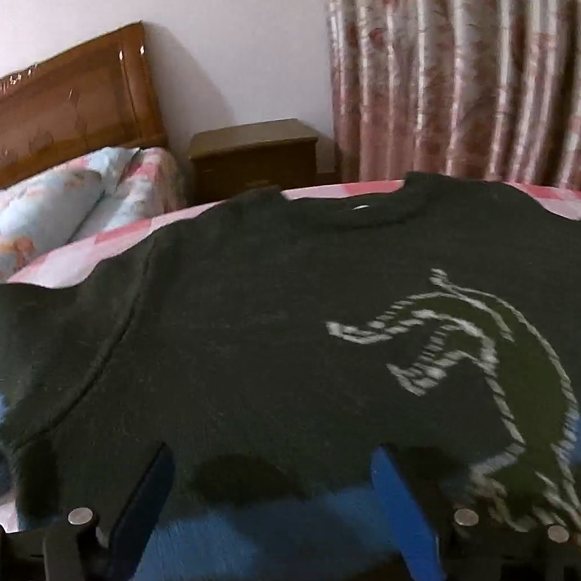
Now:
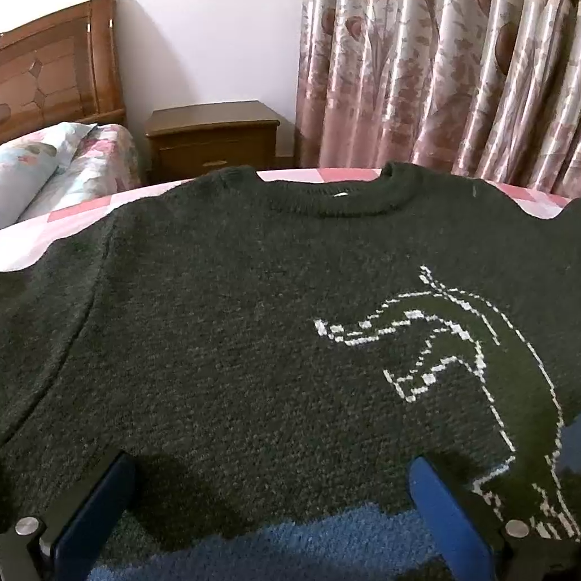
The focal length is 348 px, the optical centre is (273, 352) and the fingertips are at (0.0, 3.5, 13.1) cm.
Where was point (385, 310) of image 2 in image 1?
[397, 311]
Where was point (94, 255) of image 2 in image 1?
[136, 271]
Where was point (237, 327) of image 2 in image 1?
[260, 330]
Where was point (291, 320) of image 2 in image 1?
[307, 323]
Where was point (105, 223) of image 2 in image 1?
[146, 244]
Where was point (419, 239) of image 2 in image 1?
[435, 243]
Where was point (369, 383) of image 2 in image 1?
[378, 377]
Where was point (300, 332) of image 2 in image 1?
[315, 333]
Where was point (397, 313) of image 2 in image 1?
[408, 313]
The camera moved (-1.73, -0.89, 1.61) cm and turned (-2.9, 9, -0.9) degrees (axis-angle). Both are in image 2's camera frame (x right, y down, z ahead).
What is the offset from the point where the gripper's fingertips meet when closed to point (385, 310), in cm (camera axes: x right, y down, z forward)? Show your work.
Same point in image 1: (397, 311)
Lens distortion: small
Without the rotation = (397, 311) rotated by (2.9, -9, 0.9) degrees = (340, 297)
Parallax in x = 340 − 385 = -45 px
Pixels from centre = 340 − 273 = 67 px
Depth = (focal length × move right − pixels from centre × move ahead) / parallax = (348 × (-1.73) − 67 × 1.61) / (-45) = (-602.04 − 107.87) / (-45) = -709.91 / (-45) = 15.8 cm
Right of the camera ≈ 5.3 cm
Down from the camera ≈ -2.0 cm
From the fingertips = (right, down, depth) − fingertips = (5.3, -2.0, 15.8) − (0.0, 3.5, 13.1) = (5.3, -5.5, 2.7) cm
Between the fingers? no
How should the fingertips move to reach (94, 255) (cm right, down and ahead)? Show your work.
Same point in image 1: (136, 271)
Lens distortion: too large to triangulate
Depth by eye ≈ 17.7 cm
Right of the camera ≈ -10.3 cm
Down from the camera ≈ -5.6 cm
From the fingertips = (right, down, depth) − fingertips = (-10.3, -5.6, 17.7) − (0.0, 3.5, 13.1) = (-10.3, -9.1, 4.6) cm
Between the fingers? no
